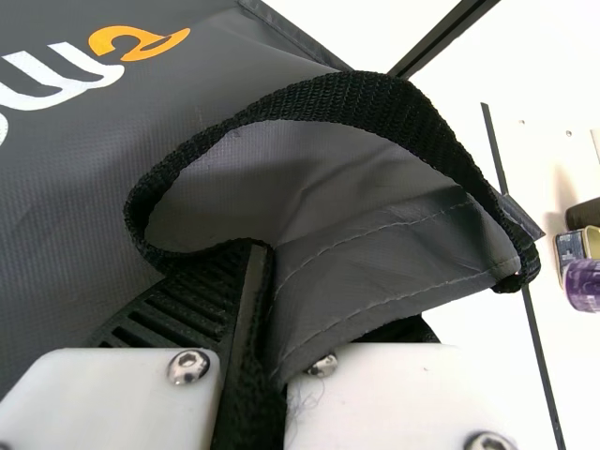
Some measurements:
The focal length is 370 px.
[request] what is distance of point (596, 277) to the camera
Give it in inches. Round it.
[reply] Somewhere near 20 inches.
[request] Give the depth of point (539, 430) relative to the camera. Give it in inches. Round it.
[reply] Roughly 18 inches from the viewpoint.
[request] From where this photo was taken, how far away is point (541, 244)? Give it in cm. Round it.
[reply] Maybe 56 centimetres.
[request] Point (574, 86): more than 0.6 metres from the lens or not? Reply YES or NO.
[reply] YES.
